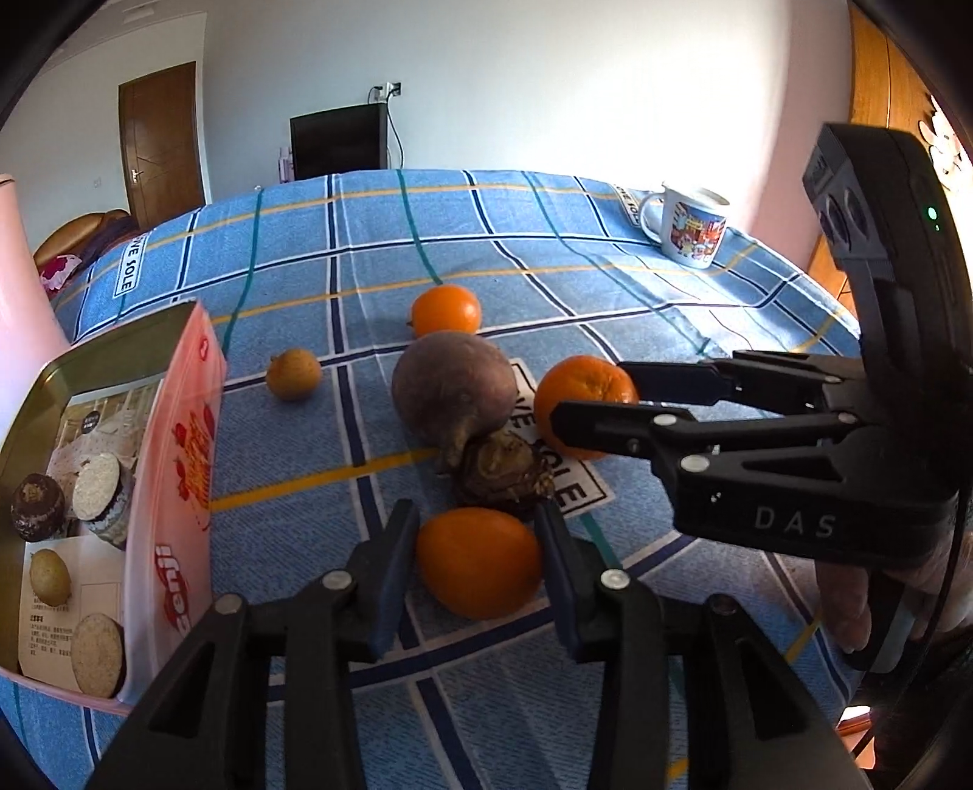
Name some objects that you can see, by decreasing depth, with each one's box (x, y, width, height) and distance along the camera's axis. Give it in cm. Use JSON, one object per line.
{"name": "black television", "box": [290, 103, 98, 77], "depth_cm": 124.4}
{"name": "white printed mug", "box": [639, 184, 91, 85], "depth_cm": 34.8}
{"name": "purple round vegetable", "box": [392, 331, 126, 139], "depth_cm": 13.1}

